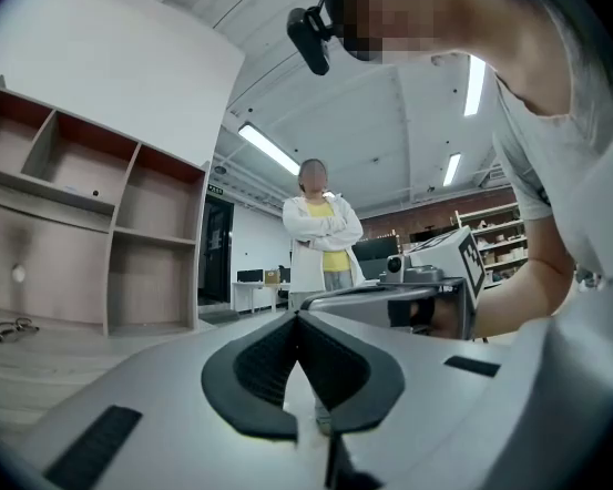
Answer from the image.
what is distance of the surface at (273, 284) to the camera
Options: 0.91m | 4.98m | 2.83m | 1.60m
2.83m
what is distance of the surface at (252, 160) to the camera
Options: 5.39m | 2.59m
2.59m
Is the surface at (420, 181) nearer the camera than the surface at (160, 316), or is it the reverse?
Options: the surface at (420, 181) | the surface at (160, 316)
the surface at (160, 316)
